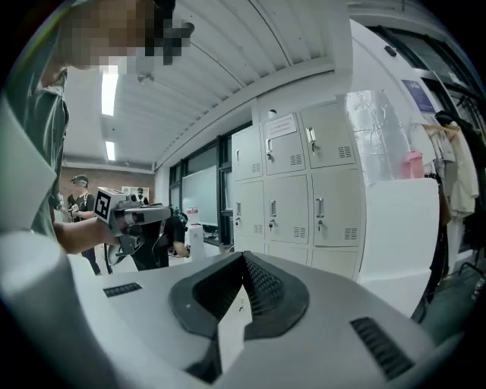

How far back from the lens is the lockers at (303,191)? 0.64 meters
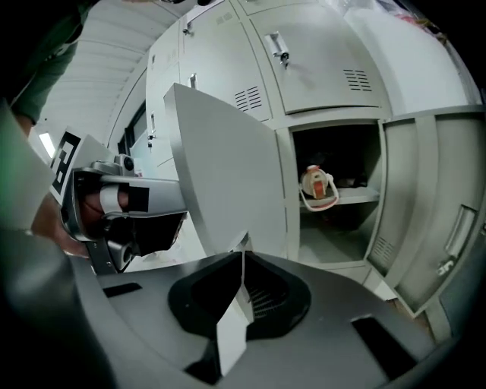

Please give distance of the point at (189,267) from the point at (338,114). 0.37 meters
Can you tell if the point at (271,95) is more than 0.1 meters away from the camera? yes
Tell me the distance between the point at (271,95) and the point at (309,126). 0.12 meters
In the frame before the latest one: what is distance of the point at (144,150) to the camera 2.77 meters
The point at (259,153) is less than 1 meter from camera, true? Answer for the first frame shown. yes
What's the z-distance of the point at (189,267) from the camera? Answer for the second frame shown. 0.07 meters
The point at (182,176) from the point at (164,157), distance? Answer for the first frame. 1.05 meters
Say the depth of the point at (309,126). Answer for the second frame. 0.23 meters
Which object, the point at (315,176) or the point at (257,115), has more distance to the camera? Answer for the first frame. the point at (257,115)
